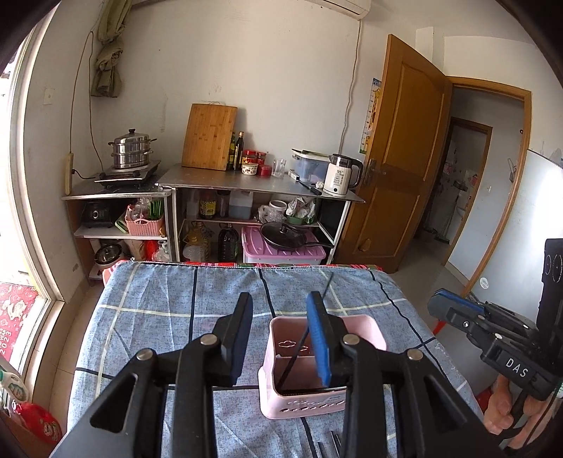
### Tell me if the blue checked tablecloth near (175,310) is farther away than the wooden door near (397,158).
no

### Kindly provide the distance between the blue checked tablecloth near (175,310) and the wooden door near (397,158).
~1.57 m

### How far does the cutting board near (209,137) lie from the point of view of this shot?
~1.24 m

### Is the surface at (201,222) less than 0.9 m from the camera?
no

### Hey, which is nearer the camera, the surface at (261,133) or the surface at (348,162)?
the surface at (348,162)

### Is the surface at (373,171) farther from the camera than the surface at (287,404)?
yes

### Which sits in front relative to the camera, the surface at (263,205) or the surface at (309,357)?
the surface at (309,357)

